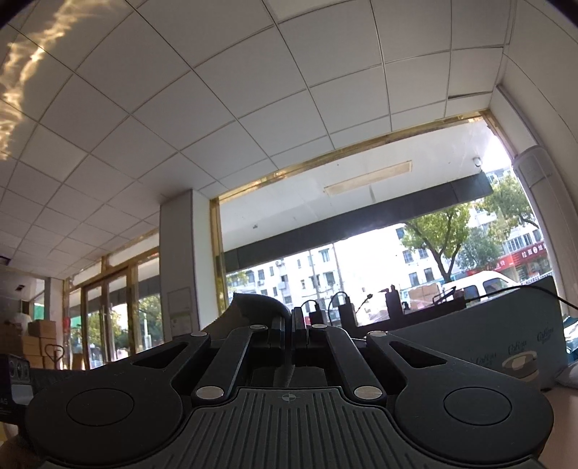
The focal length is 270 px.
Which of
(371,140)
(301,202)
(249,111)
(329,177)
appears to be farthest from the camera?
(301,202)

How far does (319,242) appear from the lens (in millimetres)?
4059

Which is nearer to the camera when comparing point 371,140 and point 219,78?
point 219,78

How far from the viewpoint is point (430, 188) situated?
11.927 feet

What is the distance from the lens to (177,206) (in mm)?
2681

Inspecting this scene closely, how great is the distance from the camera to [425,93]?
1829mm

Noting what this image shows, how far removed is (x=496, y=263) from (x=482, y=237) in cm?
44.3

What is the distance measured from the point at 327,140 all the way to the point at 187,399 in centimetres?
256.7

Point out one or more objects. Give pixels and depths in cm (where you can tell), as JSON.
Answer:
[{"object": "desk", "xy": [563, 400]}, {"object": "white tiled ceiling", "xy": [224, 108], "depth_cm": 176.9}]

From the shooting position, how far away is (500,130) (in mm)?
1915

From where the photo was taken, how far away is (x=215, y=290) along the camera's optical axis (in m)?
2.655

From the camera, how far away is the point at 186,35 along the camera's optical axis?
3.635ft

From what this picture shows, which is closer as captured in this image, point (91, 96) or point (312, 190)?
point (91, 96)

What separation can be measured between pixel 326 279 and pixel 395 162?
1.947 metres

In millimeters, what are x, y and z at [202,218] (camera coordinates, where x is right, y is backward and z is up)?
(-934, -2758, 331)

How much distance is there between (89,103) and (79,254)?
3058mm

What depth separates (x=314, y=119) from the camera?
2.066 metres

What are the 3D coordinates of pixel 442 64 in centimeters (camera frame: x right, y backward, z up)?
(119.0, -148.4, 145.4)
